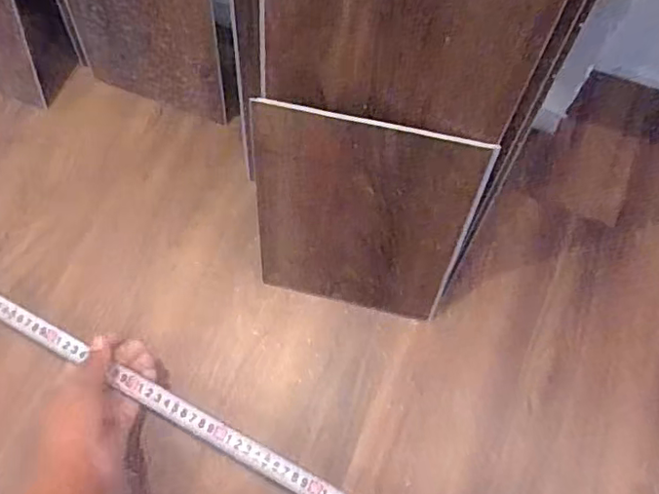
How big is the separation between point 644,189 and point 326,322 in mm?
400

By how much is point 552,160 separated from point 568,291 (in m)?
0.160

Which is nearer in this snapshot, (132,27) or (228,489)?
(228,489)

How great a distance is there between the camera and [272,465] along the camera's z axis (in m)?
0.541

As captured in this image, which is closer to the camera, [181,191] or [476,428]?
[476,428]

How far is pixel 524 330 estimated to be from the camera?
25.05 inches

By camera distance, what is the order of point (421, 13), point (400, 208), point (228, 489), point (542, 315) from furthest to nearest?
point (542, 315) > point (228, 489) > point (400, 208) > point (421, 13)

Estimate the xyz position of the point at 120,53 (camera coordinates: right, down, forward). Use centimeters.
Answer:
(-24.3, -22.5, 68.7)

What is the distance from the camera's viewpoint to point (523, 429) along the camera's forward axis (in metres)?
0.600

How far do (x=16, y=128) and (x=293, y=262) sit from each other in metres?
0.402

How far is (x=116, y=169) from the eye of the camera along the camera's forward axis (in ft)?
2.310

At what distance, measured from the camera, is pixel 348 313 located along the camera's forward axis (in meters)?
0.656

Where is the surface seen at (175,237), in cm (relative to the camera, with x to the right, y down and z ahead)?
(-17.6, -1.1, 67.9)

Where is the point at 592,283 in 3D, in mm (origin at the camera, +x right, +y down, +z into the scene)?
(287, 39, 649)

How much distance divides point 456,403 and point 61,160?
20.99 inches

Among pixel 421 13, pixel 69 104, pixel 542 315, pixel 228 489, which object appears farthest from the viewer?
pixel 69 104

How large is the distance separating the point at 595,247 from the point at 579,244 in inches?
0.72

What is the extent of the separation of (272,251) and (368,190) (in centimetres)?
14.8

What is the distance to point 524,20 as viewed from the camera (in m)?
0.345

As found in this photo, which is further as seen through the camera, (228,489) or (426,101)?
(228,489)

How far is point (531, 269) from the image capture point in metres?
0.655

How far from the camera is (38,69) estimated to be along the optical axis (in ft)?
2.368

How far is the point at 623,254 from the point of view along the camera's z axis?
66.7 cm
